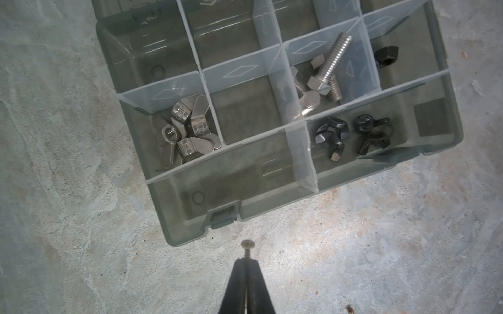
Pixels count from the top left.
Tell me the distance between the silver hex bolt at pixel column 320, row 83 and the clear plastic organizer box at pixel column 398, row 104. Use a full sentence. The actual distance between the silver hex bolt at pixel column 320, row 83 and the clear plastic organizer box at pixel column 398, row 104 is close to 11.7 cm.
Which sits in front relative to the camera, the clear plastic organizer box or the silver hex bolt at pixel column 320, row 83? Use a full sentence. Of the clear plastic organizer box and the silver hex bolt at pixel column 320, row 83, the one in front from the camera's view is the silver hex bolt.
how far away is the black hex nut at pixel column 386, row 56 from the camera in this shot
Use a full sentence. Looking through the camera, the black hex nut at pixel column 386, row 56 is about 19.1 cm away.
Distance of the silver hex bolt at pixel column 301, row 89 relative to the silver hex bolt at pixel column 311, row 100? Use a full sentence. The distance from the silver hex bolt at pixel column 311, row 100 to the silver hex bolt at pixel column 301, row 89 is 4.0 cm.
